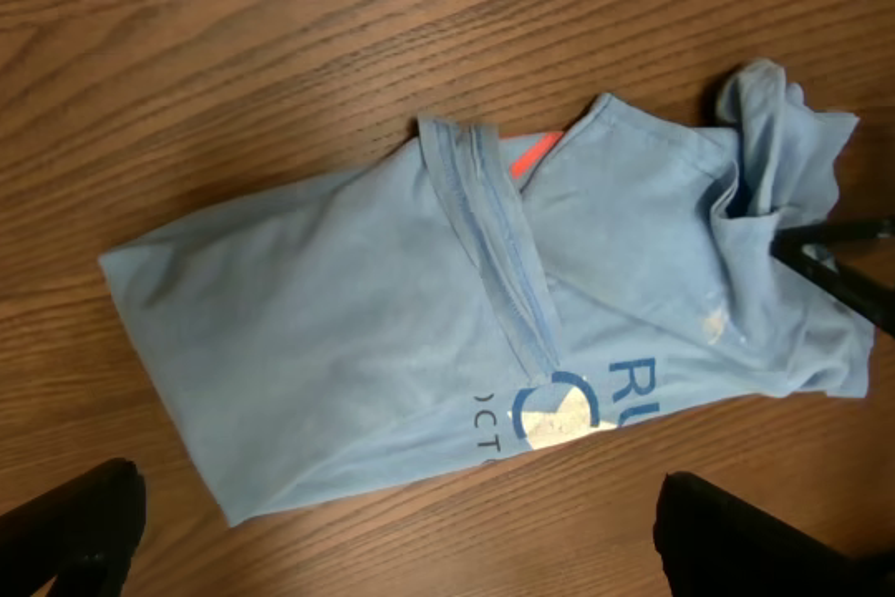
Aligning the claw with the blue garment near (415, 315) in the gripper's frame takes 0.6 cm to the right and 7.9 cm down.
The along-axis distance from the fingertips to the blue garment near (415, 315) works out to 21.6 cm.
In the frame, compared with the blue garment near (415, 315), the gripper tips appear lower.
